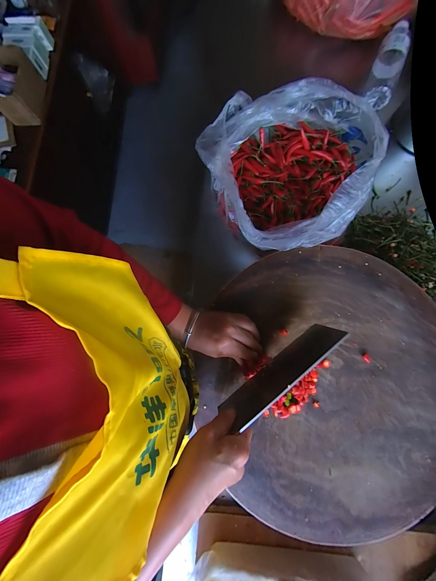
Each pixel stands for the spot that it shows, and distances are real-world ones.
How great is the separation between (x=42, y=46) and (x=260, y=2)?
3.068 feet

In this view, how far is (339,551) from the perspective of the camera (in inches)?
15.95

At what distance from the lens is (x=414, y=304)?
40.8 cm

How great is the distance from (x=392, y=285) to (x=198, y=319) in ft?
1.149

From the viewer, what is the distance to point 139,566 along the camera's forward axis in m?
0.169

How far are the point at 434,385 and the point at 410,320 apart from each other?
0.359 feet

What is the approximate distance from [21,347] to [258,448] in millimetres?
370

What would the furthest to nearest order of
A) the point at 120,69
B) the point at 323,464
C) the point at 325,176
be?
the point at 120,69, the point at 325,176, the point at 323,464

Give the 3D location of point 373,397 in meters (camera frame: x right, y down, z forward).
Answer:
(0.260, 0.179, 0.389)

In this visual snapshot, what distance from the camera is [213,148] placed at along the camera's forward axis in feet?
1.524

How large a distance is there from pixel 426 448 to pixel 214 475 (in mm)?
361

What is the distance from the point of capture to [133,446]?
0.579ft

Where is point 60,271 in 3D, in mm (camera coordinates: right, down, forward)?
(-114, -14, 169)

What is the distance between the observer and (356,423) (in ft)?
1.256

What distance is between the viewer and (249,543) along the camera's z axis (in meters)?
0.400

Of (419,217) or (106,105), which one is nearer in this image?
(419,217)

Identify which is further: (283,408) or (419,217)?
(419,217)

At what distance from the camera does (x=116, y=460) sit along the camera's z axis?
0.161 metres

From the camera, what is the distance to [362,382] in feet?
1.292

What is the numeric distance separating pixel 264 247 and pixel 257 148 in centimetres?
23.5

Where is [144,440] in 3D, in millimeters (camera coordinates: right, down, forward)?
(-59, 121, 188)

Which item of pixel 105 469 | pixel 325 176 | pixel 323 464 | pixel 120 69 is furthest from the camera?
pixel 120 69
